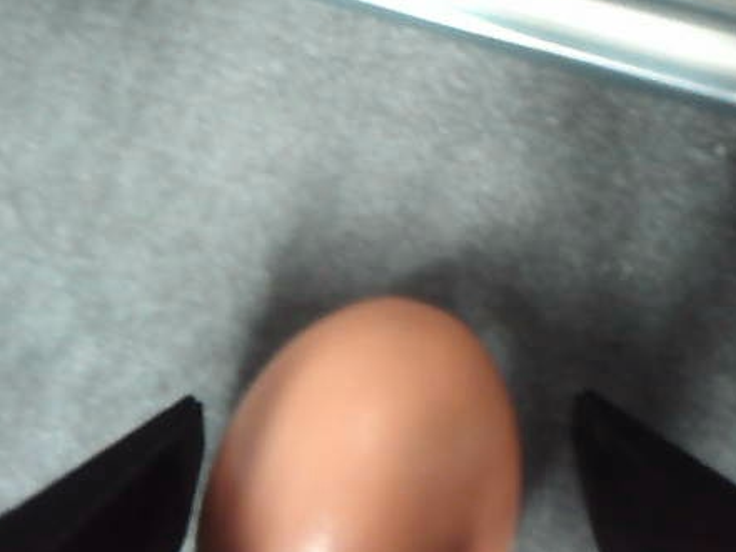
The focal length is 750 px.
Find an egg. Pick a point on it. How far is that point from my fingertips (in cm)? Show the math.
Where the fingertips would meet: pixel (391, 418), depth ≈ 12.3 cm
Egg: pixel (362, 499), depth ≈ 9.1 cm
Ahead = object depth - fingertip depth = 9.1 - 12.3 = -3.2 cm
Right of the fingertips ≈ -0.4 cm
Down from the fingertips ≈ 0.2 cm
Distance = sqrt(ahead^2 + right^2 + down^2) = sqrt((-3.2)^2 + (-0.4)^2 + 0.2^2) = 3.2 cm
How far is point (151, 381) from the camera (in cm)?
13.6
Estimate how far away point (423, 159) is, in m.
0.134
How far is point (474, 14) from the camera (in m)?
0.110
